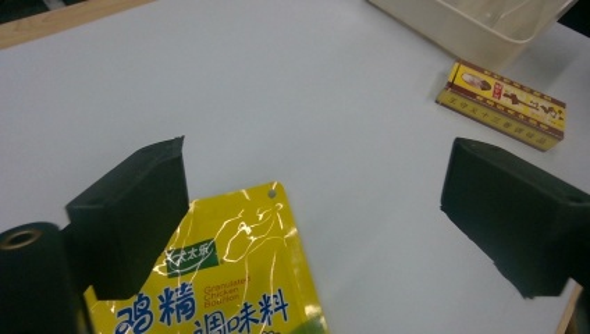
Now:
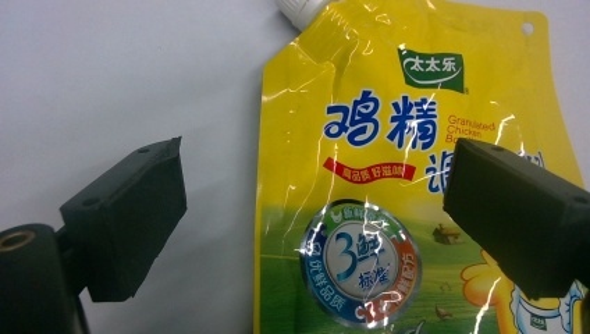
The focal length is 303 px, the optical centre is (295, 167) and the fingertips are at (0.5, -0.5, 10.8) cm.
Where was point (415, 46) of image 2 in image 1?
[179, 244]
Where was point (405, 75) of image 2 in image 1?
[169, 270]
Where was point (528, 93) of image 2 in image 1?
[276, 241]
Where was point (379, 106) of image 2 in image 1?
[150, 301]
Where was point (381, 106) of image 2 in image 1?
[151, 300]
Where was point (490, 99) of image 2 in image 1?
[242, 259]
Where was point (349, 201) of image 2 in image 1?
out of view
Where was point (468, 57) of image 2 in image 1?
[220, 238]
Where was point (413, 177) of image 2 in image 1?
out of view
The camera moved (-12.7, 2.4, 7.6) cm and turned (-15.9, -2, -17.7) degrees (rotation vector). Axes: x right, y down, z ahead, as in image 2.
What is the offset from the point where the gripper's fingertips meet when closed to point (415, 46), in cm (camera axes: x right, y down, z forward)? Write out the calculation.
Match in image 1: (179, 244)
Lens distortion: small
With the camera's turn undone = (179, 244) rotated by (15.9, 2, 17.7) degrees = (188, 123)
Parallax in x = 188 - 415 = -227 px
Pixels from centre = 188 - 295 = -107 px
Depth = (focal length × move right - pixels from centre × move ahead) / parallax = (303 × (-12.7) - (-107) × 7.6) / (-227) = (-3848.1 - (-813.2)) / (-227) = -3034.9 / (-227) = 13.4 cm
Right of the camera = (x - centre x) × depth / focal length = (415 - 295) × 13.4 / 303 = 5.3 cm
Down from the camera = (y - centre y) × depth / focal length = (46 - 167) × 13.4 / 303 = -5.4 cm
Offset = (right, down, depth) - fingertips = (5.3, -5.4, 13.4) - (0.5, -0.5, 10.8) = (4.8, -4.9, 2.6) cm
Between the fingers? no
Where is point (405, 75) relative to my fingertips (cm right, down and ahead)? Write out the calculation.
Match in image 1: (169, 270)
Lens distortion: small
With the camera's turn undone = (169, 270) rotated by (15.9, 2, 17.7) degrees = (174, 144)
Parallax in x = 174 - 405 = -231 px
Pixels from centre = 174 - 295 = -121 px
Depth = (focal length × move right - pixels from centre × move ahead) / parallax = (303 × (-12.7) - (-121) × 7.6) / (-231) = (-3848.1 - (-919.6)) / (-231) = -2928.5 / (-231) = 12.7 cm
Right of the camera = (x - centre x) × depth / focal length = (405 - 295) × 12.7 / 303 = 4.6 cm
Down from the camera = (y - centre y) × depth / focal length = (75 - 167) × 12.7 / 303 = -3.9 cm
Offset = (right, down, depth) - fingertips = (4.6, -3.9, 12.7) - (0.5, -0.5, 10.8) = (4.1, -3.4, 1.9) cm
Between the fingers? no
